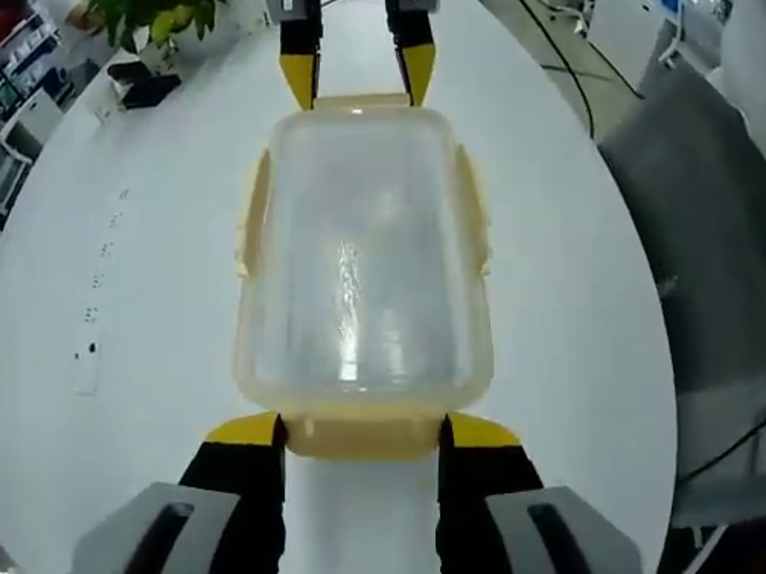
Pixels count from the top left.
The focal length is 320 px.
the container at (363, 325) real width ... 10.7 cm
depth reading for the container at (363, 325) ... 12.9 cm
